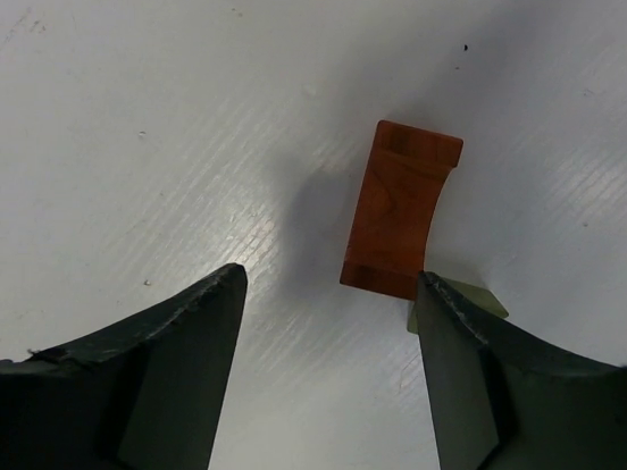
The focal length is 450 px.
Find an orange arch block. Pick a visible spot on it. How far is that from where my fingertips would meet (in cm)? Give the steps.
Where the fingertips would meet: pixel (327, 280), depth: about 14.9 cm
Orange arch block: pixel (400, 209), depth: about 16.7 cm
Forward = object depth - fingertip depth = 16.7 - 14.9 = 1.8 cm
Right of the fingertips: about 2.7 cm
Down from the fingertips: about -2.4 cm
Straight-line distance = sqrt(forward^2 + right^2 + down^2) = sqrt(1.8^2 + 2.7^2 + (-2.4)^2) = 4.0 cm
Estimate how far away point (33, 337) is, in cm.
20.3
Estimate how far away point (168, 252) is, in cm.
19.2
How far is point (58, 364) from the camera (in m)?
0.066
